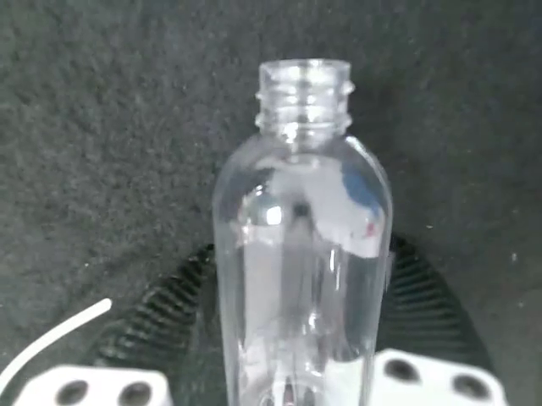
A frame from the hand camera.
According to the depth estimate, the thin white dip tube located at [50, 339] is 5.4 inches from the camera.
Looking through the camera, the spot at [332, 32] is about 3.7 inches away.
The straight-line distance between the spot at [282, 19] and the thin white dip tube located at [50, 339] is 5.1 inches.
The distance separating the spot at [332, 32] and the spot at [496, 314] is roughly 4.2 inches.
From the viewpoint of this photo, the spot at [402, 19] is 3.7 inches away.
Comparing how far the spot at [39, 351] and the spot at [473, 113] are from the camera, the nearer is the spot at [473, 113].
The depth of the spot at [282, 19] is 3.7 inches.
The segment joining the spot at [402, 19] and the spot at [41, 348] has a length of 6.1 inches.
